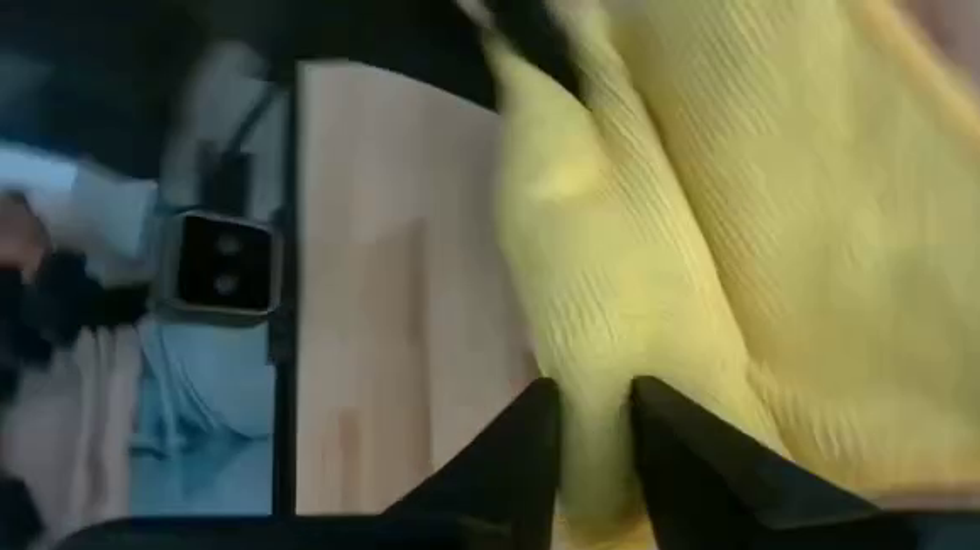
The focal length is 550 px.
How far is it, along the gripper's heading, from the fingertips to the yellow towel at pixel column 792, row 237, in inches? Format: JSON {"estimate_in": 0.5}
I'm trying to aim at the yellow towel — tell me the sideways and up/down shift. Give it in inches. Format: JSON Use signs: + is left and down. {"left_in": -1.6, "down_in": -1.2}
